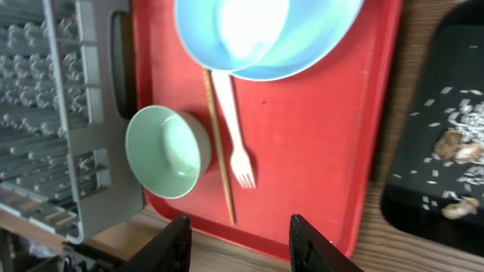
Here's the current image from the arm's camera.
- To aim at the shallow black tray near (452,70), where should the TCP go, across and up or down?
- Translate 17.9 centimeters to the right and 3.6 centimeters up.
- Tell me how much farther the gripper must advance to line up with the shallow black tray.
- 13.9 centimeters more.
